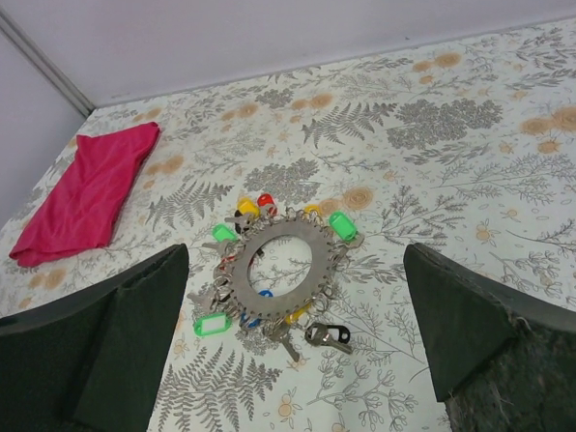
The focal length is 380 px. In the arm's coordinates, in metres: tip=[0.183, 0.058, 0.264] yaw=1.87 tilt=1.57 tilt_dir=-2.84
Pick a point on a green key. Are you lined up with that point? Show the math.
Green key: pixel (339, 221)
Where the gripper would land if it went straight down: (397, 400)
Error right in the image ≈ -0.039 m
Error up in the image ≈ 0.207 m
Image right, in the arm's axes = (cos(yaw), sin(yaw)) = (cos(1.87), sin(1.87)) = (-0.295, 0.956)
Image up, in the arm's axes = (-sin(yaw), cos(yaw)) = (-0.956, -0.295)
Move = error right × image right + error up × image up = -0.039 × (-0.295, 0.956) + 0.207 × (-0.956, -0.295) = (-0.186, -0.098) m
Goal = tip + move = (0.183, 0.058) + (-0.186, -0.098) = (-0.003, -0.040) m
Length of the move = √((-0.186)² + (-0.098)²) = 0.210 m
Lined up (within 0.02 m)? 0.210 ≥ 0.02, so no
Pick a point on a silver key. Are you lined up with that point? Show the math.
Silver key: pixel (318, 335)
Where the gripper would land if it went straight down: (397, 400)
Error right in the image ≈ -0.072 m
Error up in the image ≈ 0.066 m
Image right, in the arm's axes = (cos(yaw), sin(yaw)) = (cos(1.87), sin(1.87)) = (-0.295, 0.956)
Image up, in the arm's axes = (-sin(yaw), cos(yaw)) = (-0.956, -0.295)
Move = error right × image right + error up × image up = -0.072 × (-0.295, 0.956) + 0.066 × (-0.956, -0.295) = (-0.042, -0.088) m
Goal = tip + move = (0.183, 0.058) + (-0.042, -0.088) = (0.141, -0.030) m
Length of the move = √((-0.042)² + (-0.088)²) = 0.098 m
Lined up (within 0.02 m)? 0.098 ≥ 0.02, so no
